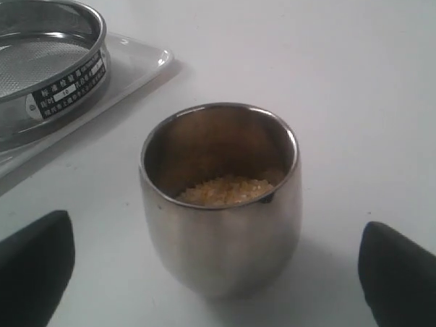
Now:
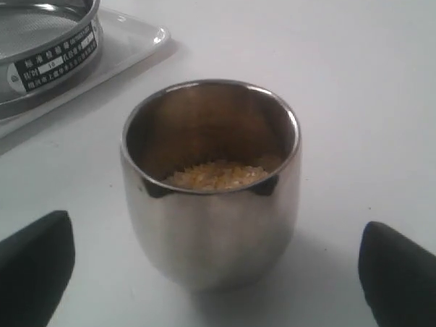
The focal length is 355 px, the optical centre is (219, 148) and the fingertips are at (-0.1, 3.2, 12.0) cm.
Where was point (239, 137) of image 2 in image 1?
[244, 153]
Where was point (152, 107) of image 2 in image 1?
[165, 131]
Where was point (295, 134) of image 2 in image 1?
[294, 151]
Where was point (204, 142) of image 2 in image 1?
[212, 159]
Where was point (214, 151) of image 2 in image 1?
[222, 167]
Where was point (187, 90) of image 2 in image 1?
[195, 114]
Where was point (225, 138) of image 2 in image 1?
[231, 155]
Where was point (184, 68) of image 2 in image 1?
[189, 87]
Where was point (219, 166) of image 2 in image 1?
[227, 181]
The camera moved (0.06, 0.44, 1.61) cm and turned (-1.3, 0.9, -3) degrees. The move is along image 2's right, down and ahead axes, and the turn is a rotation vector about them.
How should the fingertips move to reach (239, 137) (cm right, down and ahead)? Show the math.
Same point in image 1: (244, 153)
Lens distortion: small
With the camera's turn undone = (244, 153) rotated by (1.3, -0.9, 3) degrees = (238, 146)
Parallax in y = 146 - 137 = 9 px, too small to triangulate
Estimated depth: about 17.2 cm
Right of the camera = (x - centre x) * depth / focal length = (239 - 219) * 17.2 / 355 = 1.0 cm
Down from the camera = (y - centre y) * depth / focal length = (137 - 148) * 17.2 / 355 = -0.5 cm
From the fingertips = (right, down, depth) - fingertips = (1.0, -0.5, 17.2) - (-0.1, 3.2, 12.0) = (1.1, -3.7, 5.2) cm
Between the fingers? no
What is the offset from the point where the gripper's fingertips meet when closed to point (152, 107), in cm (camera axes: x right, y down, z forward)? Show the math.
Same point in image 1: (165, 131)
Lens distortion: small
With the camera's turn undone = (165, 131) rotated by (1.3, -0.9, 3) degrees = (160, 120)
Parallax in y = 120 - 107 = 13 px
Pixels from centre = 120 - 148 = -28 px
Depth = (focal length * move down - pixels from centre * move ahead) / parallax = (355 * 0.44 - (-28) * 1.61) / 13 = (156.2 - (-45.08)) / 13 = 201.28 / 13 = 15.5 cm
Right of the camera = (x - centre x) * depth / focal length = (152 - 219) * 15.5 / 355 = -2.9 cm
Down from the camera = (y - centre y) * depth / focal length = (107 - 148) * 15.5 / 355 = -1.8 cm
From the fingertips = (right, down, depth) - fingertips = (-2.9, -1.8, 15.5) - (-0.1, 3.2, 12.0) = (-2.8, -5.0, 3.5) cm
Between the fingers? no
